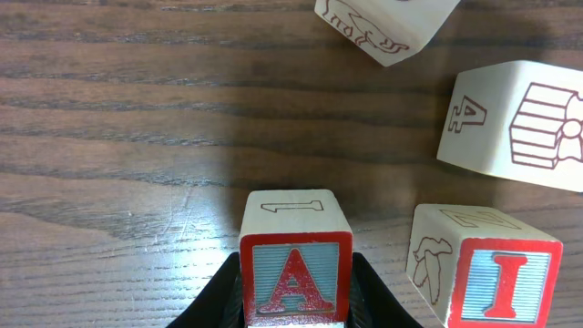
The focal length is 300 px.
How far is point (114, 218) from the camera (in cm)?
10.8
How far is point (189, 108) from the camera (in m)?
0.10
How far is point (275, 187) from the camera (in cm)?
10.8
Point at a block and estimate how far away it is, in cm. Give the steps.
Pixel: (296, 233)
Endpoints: (241, 259), (351, 255)
Size in pixels = √((351 − 241)² + (259 − 255)²) = 110 px
Actual size ≈ 2.9 cm
Distance = focal length × actual size / size in pixels = 300 × 2.9 / 110 = 7.9 cm
